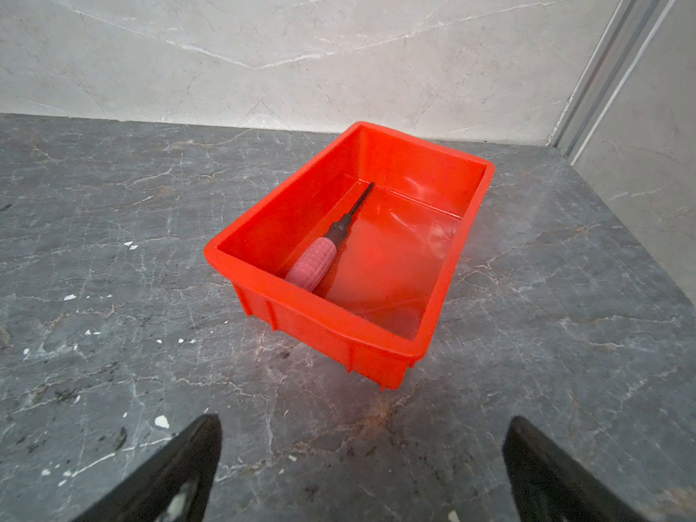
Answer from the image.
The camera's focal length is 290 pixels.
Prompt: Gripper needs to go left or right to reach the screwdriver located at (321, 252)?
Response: left

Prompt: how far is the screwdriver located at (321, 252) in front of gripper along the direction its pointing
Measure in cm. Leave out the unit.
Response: 13.5

